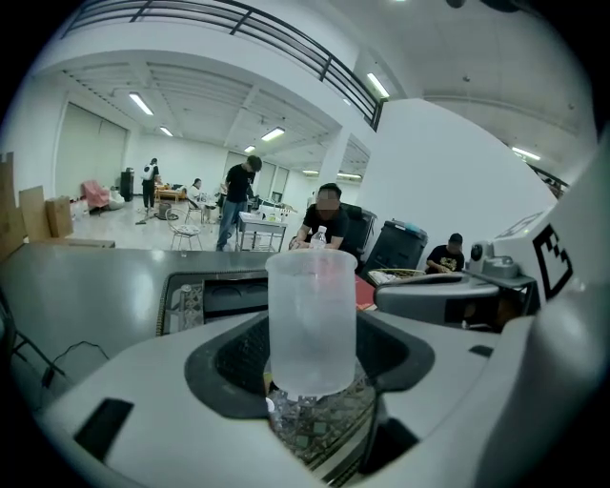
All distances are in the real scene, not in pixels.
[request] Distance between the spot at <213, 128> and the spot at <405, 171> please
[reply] Around 5.13 m.
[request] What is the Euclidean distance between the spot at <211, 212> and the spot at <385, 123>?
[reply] Straight line: 4.90 m.
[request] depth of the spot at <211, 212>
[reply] Around 3.66 m.
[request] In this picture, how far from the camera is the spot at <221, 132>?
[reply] 3.52 m or so.
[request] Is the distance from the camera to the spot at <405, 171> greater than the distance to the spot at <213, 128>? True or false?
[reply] false
